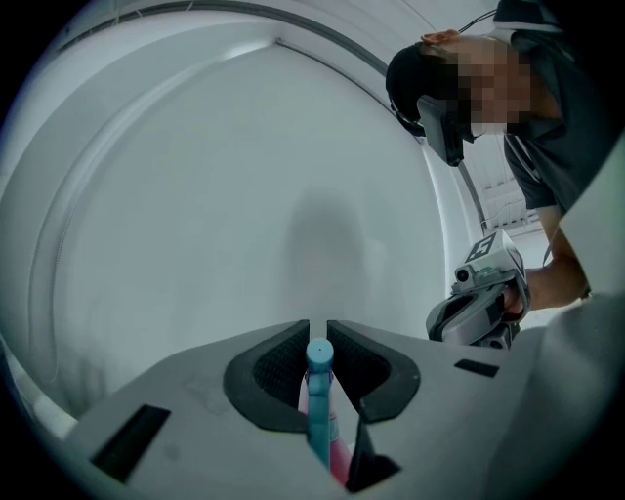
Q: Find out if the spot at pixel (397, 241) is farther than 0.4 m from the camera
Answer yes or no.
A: yes
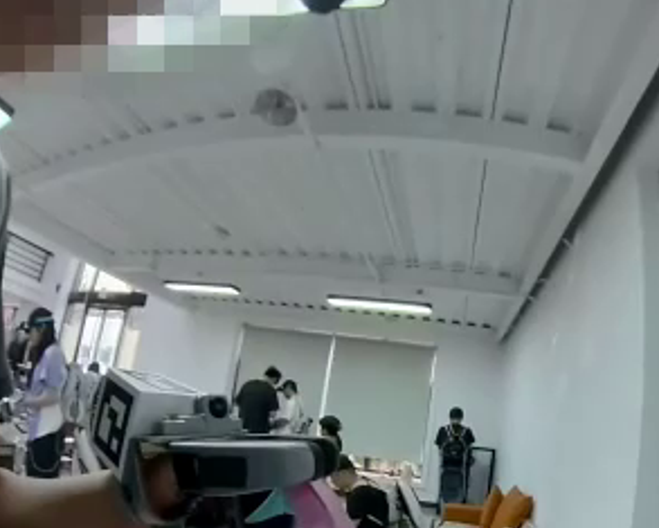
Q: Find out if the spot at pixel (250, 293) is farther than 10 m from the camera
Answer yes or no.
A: no
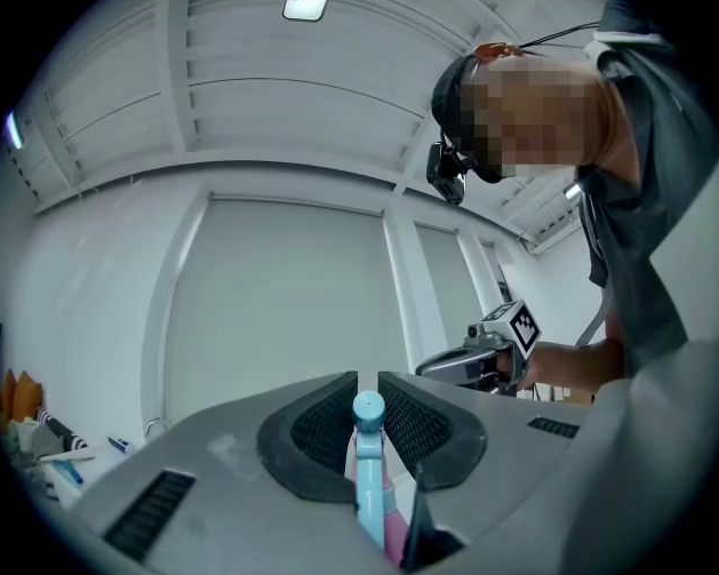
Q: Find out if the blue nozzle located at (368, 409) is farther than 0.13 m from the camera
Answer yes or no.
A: no
